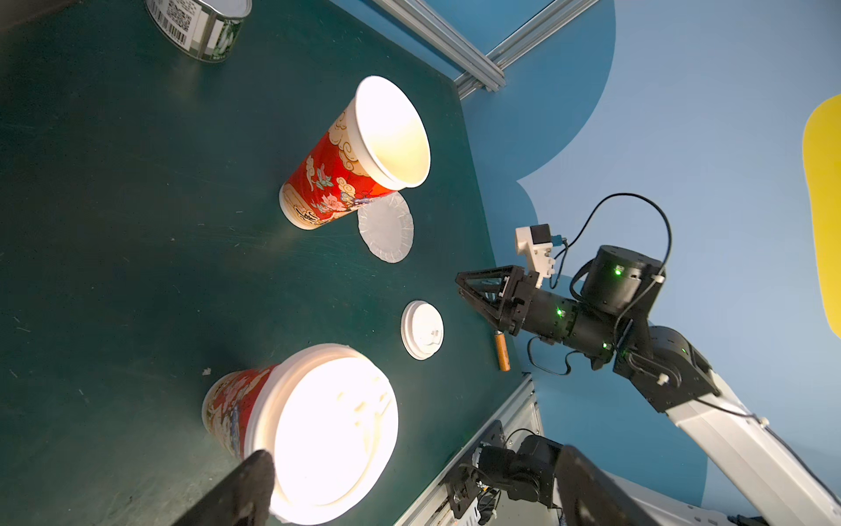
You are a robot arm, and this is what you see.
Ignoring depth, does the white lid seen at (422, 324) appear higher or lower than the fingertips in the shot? Higher.
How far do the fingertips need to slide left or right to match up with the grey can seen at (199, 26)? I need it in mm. 199 millimetres to the left.
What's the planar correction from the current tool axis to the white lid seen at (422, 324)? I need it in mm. 11 millimetres to the right / 180 millimetres down.
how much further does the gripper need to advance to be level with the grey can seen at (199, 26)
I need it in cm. ~28.2 centimetres.
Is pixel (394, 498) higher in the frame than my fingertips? No.
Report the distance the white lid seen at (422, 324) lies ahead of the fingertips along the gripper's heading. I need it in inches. ~13.0 inches.
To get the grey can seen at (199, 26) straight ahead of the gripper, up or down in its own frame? Up.
